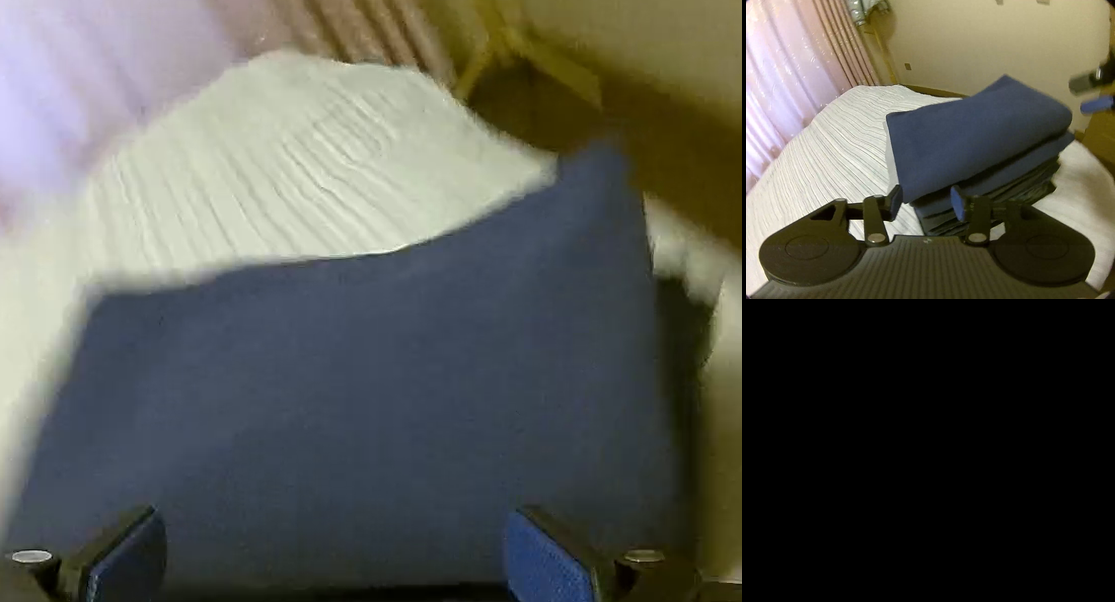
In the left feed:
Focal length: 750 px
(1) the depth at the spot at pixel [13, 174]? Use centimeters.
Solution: 168.1
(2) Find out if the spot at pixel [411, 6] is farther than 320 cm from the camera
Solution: no
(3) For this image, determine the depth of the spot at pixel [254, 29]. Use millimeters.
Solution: 1697
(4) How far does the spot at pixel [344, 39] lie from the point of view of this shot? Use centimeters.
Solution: 177.1
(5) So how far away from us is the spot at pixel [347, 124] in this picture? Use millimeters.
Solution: 987
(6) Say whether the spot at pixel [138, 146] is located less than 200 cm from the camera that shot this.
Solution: yes
